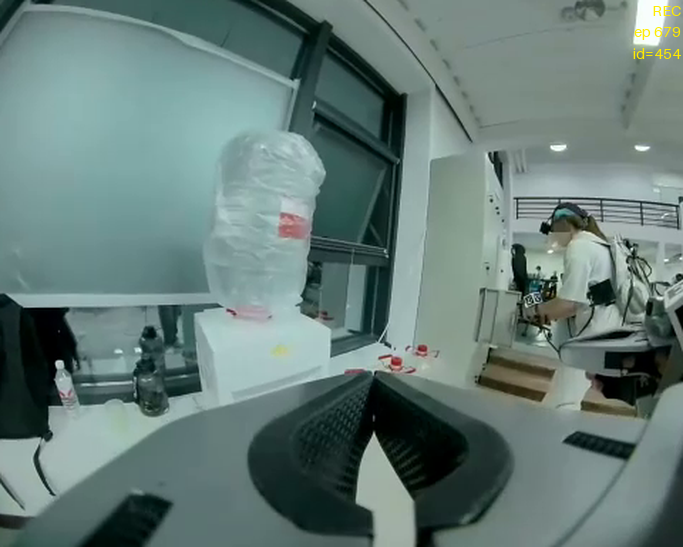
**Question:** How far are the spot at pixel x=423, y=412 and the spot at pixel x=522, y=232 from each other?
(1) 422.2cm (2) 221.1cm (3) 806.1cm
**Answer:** (3)

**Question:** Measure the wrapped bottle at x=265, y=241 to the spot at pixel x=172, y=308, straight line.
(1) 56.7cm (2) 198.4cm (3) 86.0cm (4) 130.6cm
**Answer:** (3)

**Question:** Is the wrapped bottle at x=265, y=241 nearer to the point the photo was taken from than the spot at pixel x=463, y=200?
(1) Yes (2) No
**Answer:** (1)

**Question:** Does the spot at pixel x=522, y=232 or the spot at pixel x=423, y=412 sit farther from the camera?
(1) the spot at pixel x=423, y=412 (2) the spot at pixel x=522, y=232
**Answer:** (2)

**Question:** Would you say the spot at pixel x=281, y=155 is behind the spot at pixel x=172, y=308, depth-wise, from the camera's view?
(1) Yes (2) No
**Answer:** (2)

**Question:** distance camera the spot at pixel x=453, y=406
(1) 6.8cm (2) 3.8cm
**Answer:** (1)

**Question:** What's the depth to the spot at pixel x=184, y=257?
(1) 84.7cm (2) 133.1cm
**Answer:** (1)

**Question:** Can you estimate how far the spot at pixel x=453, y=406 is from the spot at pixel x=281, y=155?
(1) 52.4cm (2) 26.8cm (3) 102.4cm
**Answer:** (1)

